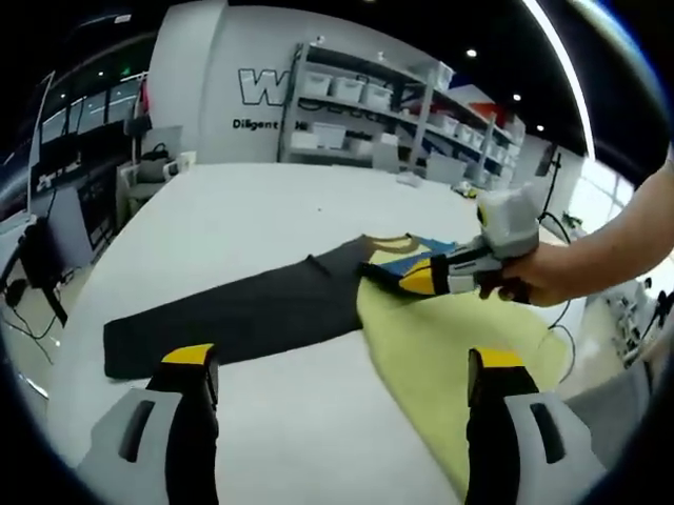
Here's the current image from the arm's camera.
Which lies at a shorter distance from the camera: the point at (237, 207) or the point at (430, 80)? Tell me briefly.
the point at (237, 207)

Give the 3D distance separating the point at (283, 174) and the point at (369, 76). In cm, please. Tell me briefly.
Roughly 251.9cm in a straight line.

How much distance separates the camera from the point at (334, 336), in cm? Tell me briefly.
Close to 23.5cm.

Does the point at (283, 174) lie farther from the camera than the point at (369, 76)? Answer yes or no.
No.

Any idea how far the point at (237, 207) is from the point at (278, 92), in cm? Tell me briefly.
Straight line: 236.4cm.

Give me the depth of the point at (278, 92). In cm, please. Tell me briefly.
201.3cm from the camera.

